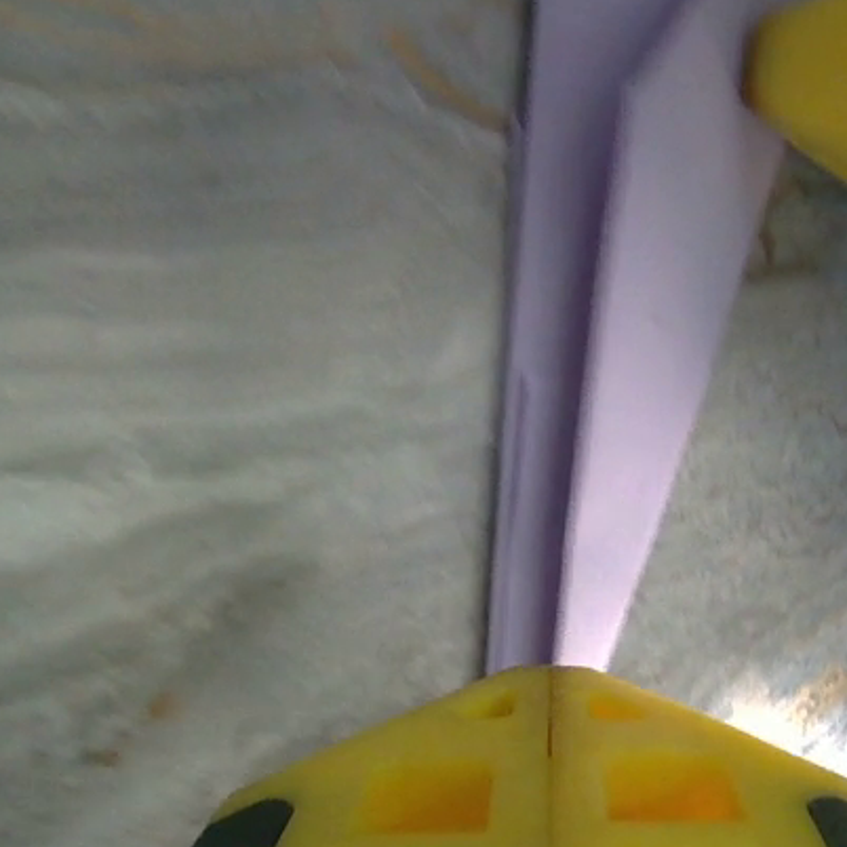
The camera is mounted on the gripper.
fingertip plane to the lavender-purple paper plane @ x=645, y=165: 69 mm
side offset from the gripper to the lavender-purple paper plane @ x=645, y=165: 16 mm right
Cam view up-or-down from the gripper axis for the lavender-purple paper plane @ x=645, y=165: up
